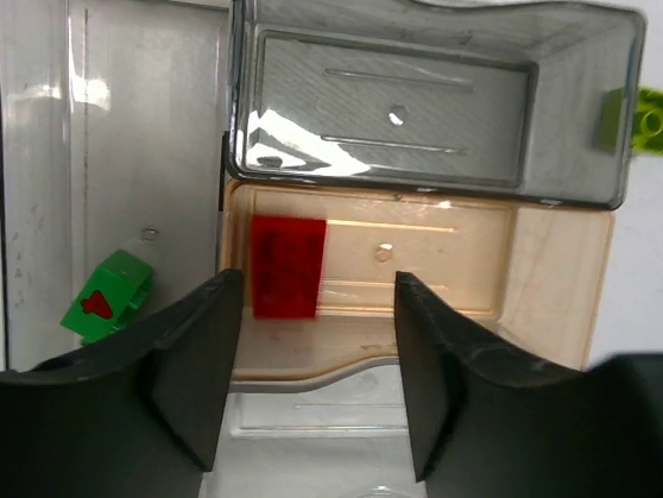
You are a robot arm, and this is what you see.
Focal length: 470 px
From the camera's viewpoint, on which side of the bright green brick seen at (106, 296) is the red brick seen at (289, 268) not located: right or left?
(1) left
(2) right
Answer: 1
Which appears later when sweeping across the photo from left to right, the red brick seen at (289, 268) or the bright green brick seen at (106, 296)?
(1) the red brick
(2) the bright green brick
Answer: 1
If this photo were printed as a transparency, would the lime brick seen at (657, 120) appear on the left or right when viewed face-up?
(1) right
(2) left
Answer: 1
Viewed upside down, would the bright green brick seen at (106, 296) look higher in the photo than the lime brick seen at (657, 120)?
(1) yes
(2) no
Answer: 1
